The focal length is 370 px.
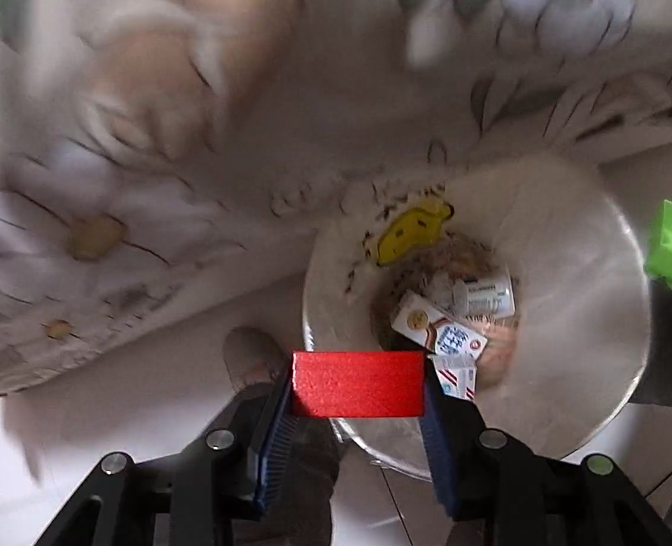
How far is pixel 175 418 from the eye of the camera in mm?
535

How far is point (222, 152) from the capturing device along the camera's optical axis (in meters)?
0.084

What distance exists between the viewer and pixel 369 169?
12.3 cm

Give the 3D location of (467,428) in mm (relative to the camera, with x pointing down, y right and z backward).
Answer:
(39, 32, -81)

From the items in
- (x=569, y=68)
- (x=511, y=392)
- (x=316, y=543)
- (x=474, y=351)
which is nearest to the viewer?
(x=569, y=68)

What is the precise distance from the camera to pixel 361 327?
394 mm

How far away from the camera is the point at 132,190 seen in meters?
0.081

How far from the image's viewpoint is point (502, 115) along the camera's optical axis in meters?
0.111

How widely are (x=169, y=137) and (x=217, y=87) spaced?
0.052 ft

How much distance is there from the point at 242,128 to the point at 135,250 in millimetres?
60

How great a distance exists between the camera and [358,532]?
464 mm

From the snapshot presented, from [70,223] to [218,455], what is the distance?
71 mm

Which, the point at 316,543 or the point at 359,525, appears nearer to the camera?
the point at 316,543

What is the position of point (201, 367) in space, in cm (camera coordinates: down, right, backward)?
(14.8, -21.6, -53.9)

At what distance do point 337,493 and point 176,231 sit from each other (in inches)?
20.07

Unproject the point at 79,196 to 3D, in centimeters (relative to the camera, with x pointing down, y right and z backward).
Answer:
(-1.9, -6.4, -7.3)

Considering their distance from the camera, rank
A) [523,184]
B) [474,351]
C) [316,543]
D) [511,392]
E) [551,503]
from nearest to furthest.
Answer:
[551,503] → [316,543] → [523,184] → [511,392] → [474,351]

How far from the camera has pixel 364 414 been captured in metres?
0.101

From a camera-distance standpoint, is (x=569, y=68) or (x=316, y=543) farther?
(x=316, y=543)

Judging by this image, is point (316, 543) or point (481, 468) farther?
point (316, 543)

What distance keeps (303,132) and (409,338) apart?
38.1 cm

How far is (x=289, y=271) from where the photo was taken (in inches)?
20.58

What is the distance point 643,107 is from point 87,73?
20.0cm
